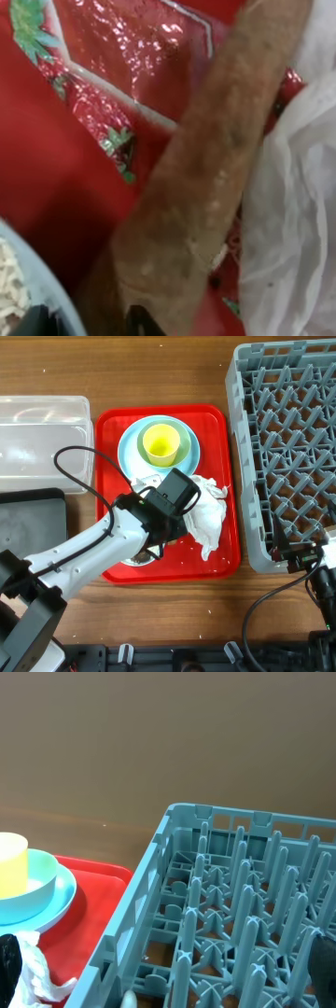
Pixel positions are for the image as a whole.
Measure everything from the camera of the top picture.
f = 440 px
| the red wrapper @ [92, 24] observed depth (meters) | 0.101 |
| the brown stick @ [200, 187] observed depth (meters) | 0.106 |
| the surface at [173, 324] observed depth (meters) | 0.105 |
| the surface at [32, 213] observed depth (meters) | 0.115 |
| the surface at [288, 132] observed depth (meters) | 0.112 |
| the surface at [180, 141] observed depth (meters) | 0.111 |
